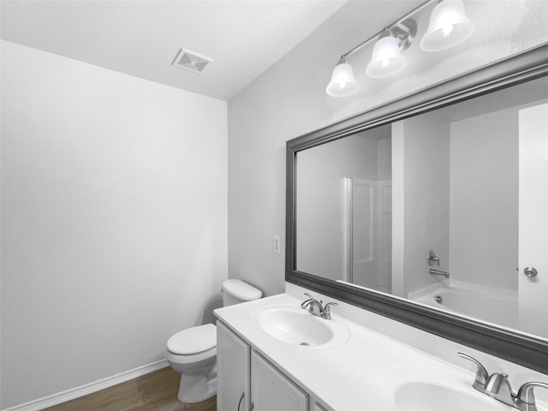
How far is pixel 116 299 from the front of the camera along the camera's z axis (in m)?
2.01

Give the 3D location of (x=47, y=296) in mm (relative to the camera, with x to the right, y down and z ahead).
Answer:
(-1563, 629, 1770)

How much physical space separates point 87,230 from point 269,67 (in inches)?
72.1

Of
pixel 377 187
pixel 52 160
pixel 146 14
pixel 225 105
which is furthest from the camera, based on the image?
pixel 225 105

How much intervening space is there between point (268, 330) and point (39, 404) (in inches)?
68.0

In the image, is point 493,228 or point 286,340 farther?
point 286,340

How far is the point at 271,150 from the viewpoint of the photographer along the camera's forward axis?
1933mm

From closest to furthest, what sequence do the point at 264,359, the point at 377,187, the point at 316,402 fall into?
the point at 316,402
the point at 264,359
the point at 377,187

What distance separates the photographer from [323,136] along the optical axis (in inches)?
58.3

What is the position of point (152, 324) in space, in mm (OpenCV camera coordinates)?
(-1023, 1008, 2164)

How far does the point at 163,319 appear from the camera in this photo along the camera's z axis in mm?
2211

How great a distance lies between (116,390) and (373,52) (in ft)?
8.92

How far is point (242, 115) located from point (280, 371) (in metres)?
1.99

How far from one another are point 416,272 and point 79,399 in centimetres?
240

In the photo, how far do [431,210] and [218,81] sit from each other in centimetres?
192

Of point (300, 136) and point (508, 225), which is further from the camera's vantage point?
point (300, 136)

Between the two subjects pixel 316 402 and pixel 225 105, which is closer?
pixel 316 402

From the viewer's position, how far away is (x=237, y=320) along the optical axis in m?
1.30

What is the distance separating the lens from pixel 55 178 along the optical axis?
5.84ft

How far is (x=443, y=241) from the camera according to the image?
1000mm

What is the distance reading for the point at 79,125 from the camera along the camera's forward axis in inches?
73.4

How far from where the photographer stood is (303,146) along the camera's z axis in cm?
162

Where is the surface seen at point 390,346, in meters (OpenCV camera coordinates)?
(0.48, 0.58, 1.05)
